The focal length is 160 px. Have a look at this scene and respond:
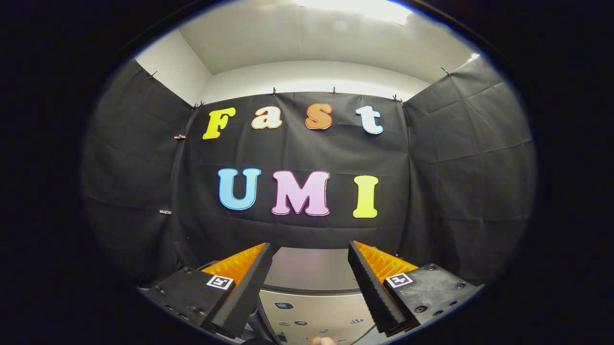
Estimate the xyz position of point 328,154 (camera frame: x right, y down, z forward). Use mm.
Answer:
(108, -181, 978)

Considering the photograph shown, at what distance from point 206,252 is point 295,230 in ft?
2.46

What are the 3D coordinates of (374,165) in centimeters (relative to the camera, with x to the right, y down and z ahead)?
(40.6, -10.3, 95.0)

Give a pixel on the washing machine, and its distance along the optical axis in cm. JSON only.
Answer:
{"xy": [309, 292], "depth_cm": 25.3}

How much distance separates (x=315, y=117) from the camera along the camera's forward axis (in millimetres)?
1033

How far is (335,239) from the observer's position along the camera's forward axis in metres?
0.87

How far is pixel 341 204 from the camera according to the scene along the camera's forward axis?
913 mm

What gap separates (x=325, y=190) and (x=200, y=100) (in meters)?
1.78

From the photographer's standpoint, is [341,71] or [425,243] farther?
[341,71]

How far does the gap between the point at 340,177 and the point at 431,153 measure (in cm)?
62.4

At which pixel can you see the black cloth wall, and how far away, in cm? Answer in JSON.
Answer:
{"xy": [307, 230], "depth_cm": 89.2}

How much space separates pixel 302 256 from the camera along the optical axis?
47.2 cm

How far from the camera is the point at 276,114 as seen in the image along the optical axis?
41.35 inches

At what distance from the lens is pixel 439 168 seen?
2.263 feet

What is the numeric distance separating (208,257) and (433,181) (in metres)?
1.66

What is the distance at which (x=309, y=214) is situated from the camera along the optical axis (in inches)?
35.76

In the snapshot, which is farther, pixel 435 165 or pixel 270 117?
pixel 270 117

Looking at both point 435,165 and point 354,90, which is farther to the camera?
point 354,90

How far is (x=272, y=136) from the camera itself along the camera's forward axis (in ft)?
3.33
